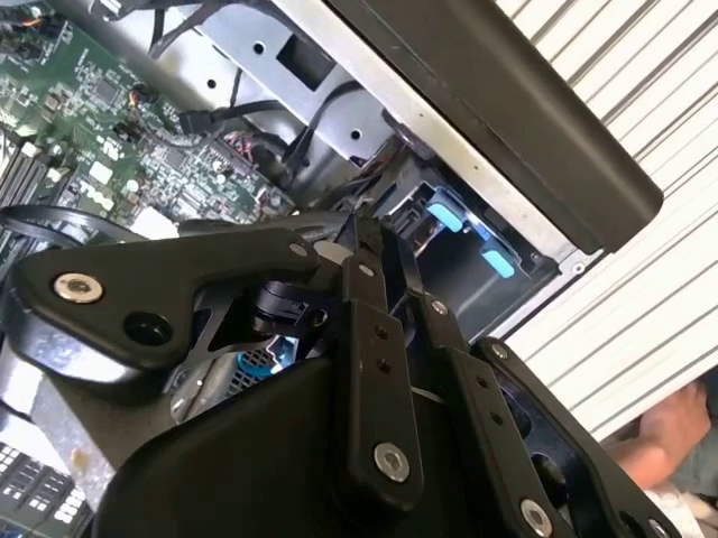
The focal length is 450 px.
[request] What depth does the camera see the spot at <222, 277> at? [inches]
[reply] 3.4 in
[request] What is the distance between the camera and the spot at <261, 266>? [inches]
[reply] 3.8 in
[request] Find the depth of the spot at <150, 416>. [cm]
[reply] 6.6 cm
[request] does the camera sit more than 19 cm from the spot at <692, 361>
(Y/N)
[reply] Y
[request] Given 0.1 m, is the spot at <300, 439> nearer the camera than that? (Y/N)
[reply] Y
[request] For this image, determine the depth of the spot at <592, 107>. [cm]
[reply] 31.2 cm
